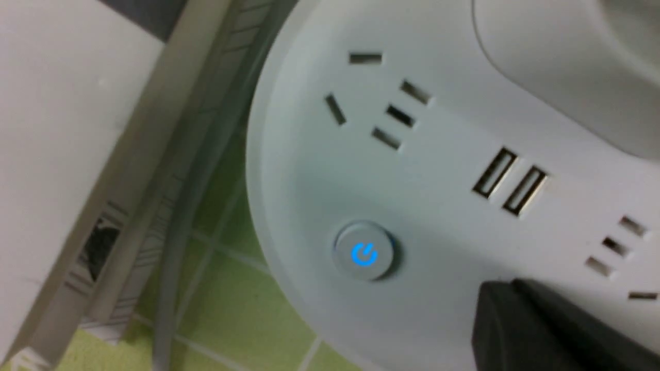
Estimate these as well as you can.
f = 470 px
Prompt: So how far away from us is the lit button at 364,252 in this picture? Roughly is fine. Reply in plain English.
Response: That's 12 centimetres.

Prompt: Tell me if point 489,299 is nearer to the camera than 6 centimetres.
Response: No.

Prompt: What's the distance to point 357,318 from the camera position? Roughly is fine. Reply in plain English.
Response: Roughly 13 centimetres from the viewpoint.

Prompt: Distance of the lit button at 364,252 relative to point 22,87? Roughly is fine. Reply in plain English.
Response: My estimate is 9 centimetres.

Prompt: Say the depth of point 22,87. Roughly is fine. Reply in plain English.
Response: Looks like 11 centimetres.

